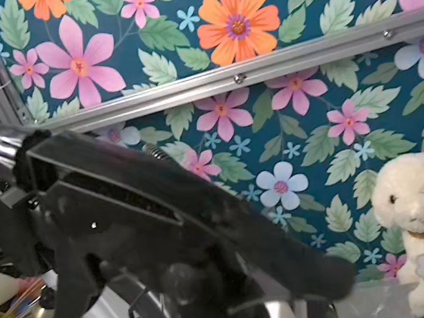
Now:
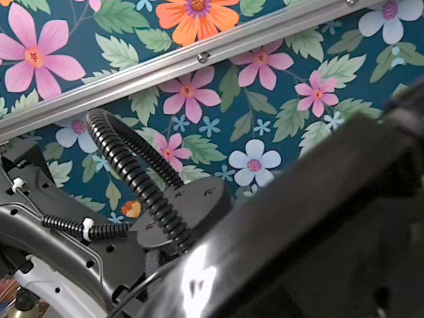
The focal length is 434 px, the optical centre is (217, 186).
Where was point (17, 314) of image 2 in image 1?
[40, 312]
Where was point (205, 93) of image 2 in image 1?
[238, 113]
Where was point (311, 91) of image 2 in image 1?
[342, 119]
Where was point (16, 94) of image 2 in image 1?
[59, 100]
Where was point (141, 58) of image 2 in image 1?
[179, 74]
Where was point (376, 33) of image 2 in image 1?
[412, 67]
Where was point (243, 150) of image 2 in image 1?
[271, 171]
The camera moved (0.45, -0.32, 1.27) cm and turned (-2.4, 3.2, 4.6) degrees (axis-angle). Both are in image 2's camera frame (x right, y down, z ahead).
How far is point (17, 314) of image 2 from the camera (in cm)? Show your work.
Match in image 1: (40, 312)
Lens distortion: small, but non-square pixels can throw off triangulation
Depth by eye ≈ 76.8 cm
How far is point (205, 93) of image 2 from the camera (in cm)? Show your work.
Match in image 1: (238, 113)
Lens distortion: small, but non-square pixels can throw off triangulation
Depth by eye ≈ 66.6 cm
